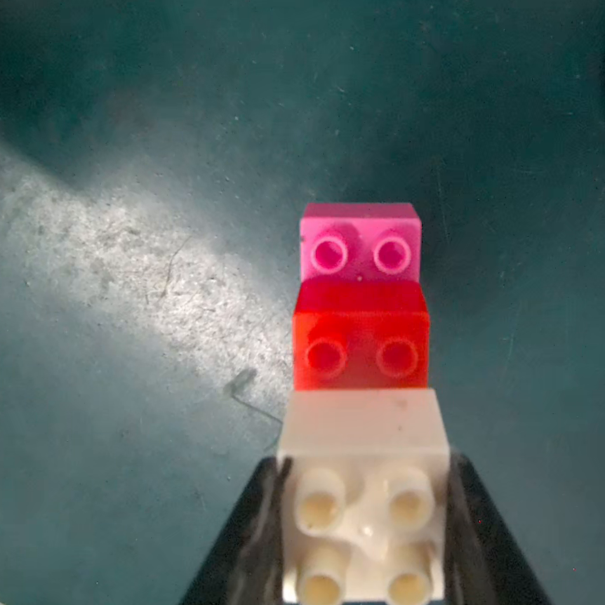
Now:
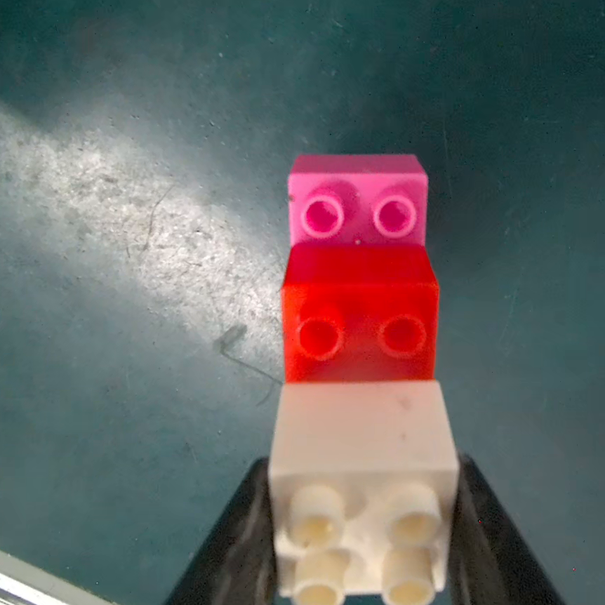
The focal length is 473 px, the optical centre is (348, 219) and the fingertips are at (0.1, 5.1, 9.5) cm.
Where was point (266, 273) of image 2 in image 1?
[275, 318]
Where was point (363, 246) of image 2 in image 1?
[364, 281]
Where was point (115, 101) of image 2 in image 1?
[141, 161]
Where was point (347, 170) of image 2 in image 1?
[350, 215]
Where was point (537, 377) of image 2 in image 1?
[538, 419]
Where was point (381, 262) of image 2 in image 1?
[380, 295]
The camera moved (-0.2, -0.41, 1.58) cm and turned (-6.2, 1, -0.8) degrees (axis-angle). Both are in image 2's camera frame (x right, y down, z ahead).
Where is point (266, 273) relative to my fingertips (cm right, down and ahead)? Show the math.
Same point in image 1: (275, 318)
Lens distortion: small
Corrected for the turn = (275, 318) rotated by (6.2, -1, 0.8) degrees = (267, 265)
Disparity in y = 265 − 273 = -8 px, too small to triangulate
Estimated depth ≈ 22.2 cm
Right of the camera ≈ -3.8 cm
Down from the camera ≈ 2.3 cm
From the fingertips = (right, down, depth) − fingertips = (-3.8, 2.3, 22.2) − (0.1, 5.1, 9.5) = (-3.9, -2.8, 12.7) cm
Between the fingers? no
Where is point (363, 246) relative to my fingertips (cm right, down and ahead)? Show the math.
Same point in image 1: (364, 281)
Lens distortion: small, but non-square pixels can throw off triangulation
Estimated depth ≈ 11.2 cm
Right of the camera = (x − centre x) × depth / focal length = (363 − 348) × 11.2 / 473 = 0.4 cm
Down from the camera = (y − centre y) × depth / focal length = (246 − 219) × 11.2 / 473 = 0.6 cm
From the fingertips = (right, down, depth) − fingertips = (0.4, 0.6, 11.2) − (0.1, 5.1, 9.5) = (0.3, -4.5, 1.7) cm
Between the fingers? no
